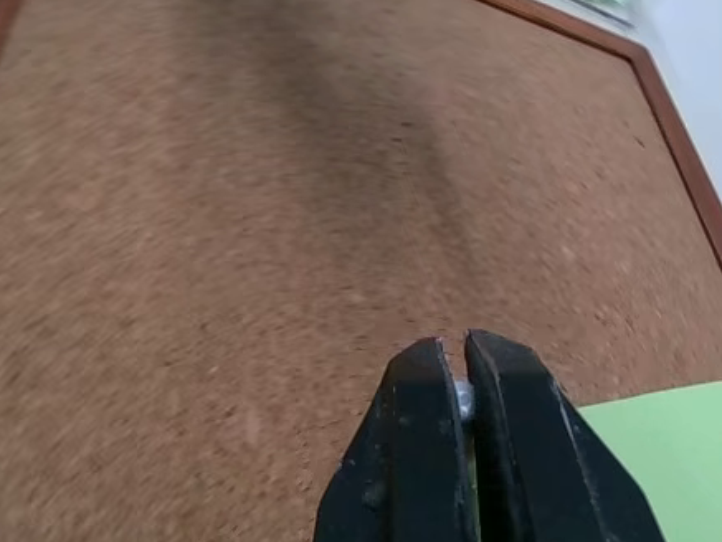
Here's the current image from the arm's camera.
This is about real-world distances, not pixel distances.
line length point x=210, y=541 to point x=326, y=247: 8.2 cm
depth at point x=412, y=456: 6.8 cm
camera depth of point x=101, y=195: 16.0 cm
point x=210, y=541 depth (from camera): 12.6 cm
